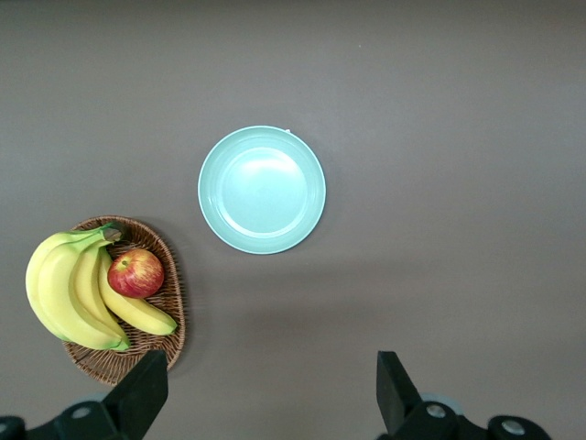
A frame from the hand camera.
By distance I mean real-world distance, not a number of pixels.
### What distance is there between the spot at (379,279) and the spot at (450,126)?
26.8 centimetres.

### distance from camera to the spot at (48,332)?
60.3 centimetres.

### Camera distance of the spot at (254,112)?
56.2 centimetres.

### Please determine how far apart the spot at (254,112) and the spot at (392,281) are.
35.3 centimetres.

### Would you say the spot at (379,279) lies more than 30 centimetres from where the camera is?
Yes.

